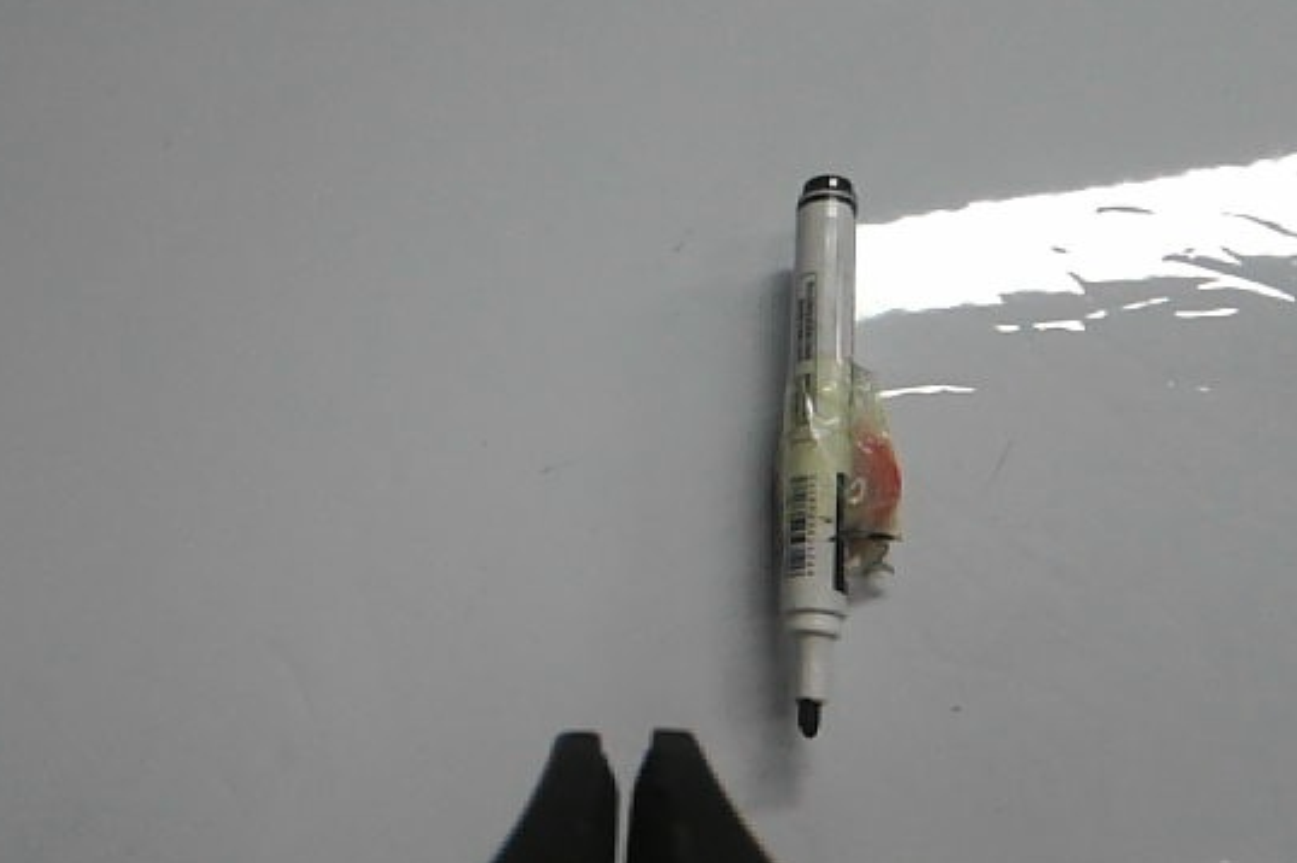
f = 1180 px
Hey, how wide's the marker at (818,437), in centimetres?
I'd estimate 1.6 cm.
